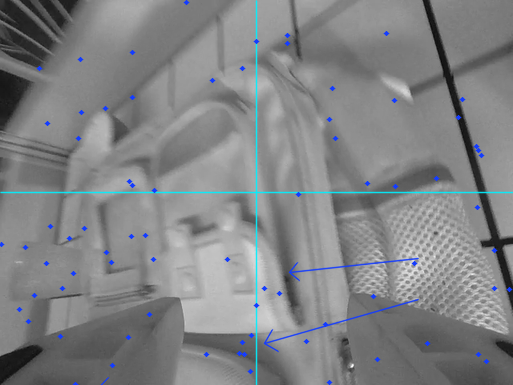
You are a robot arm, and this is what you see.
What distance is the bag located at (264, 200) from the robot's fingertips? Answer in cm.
~10.6 centimetres
